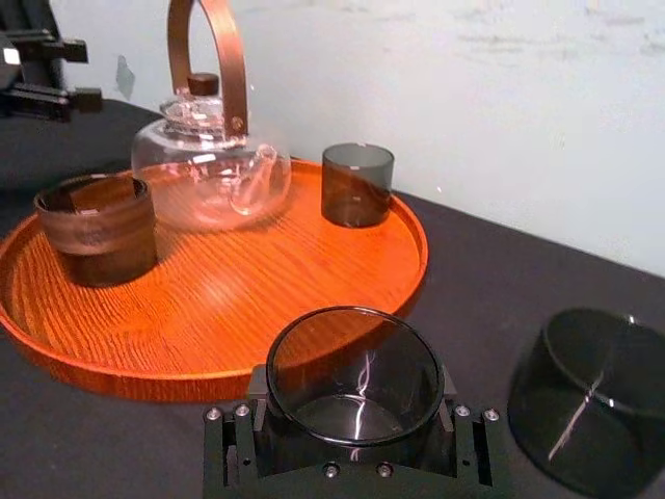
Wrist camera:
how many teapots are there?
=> just one
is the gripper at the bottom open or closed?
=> open, around a dark glass cup
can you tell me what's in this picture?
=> a gripper is at a dark tinted glass cup on a black surface, with another dark cup to the right and a round orange wooden tray behind it carrying a clear glass teapot and two more tinted cups.
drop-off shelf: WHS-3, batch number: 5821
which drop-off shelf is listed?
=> WHS-3
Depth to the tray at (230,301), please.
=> About 28.3cm.
